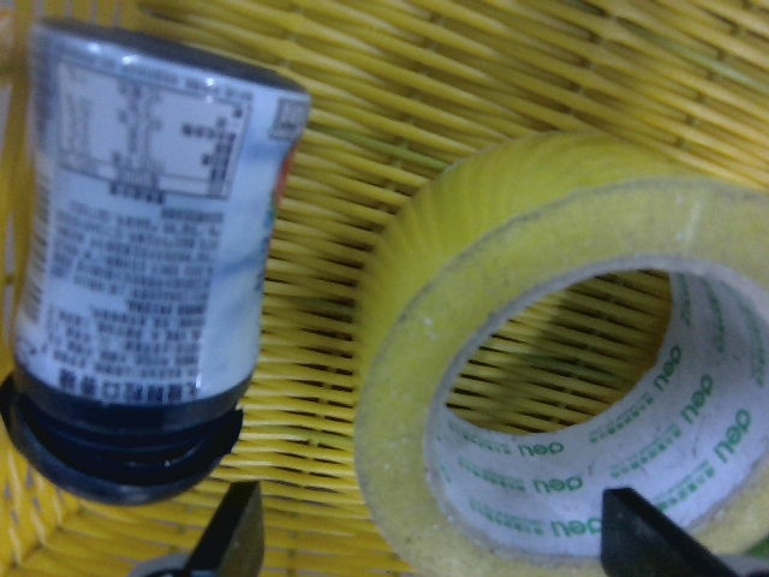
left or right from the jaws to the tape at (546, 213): Right.
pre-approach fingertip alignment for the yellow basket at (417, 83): 0.005 m left / 0.109 m up.
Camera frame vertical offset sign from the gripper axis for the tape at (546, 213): Up.
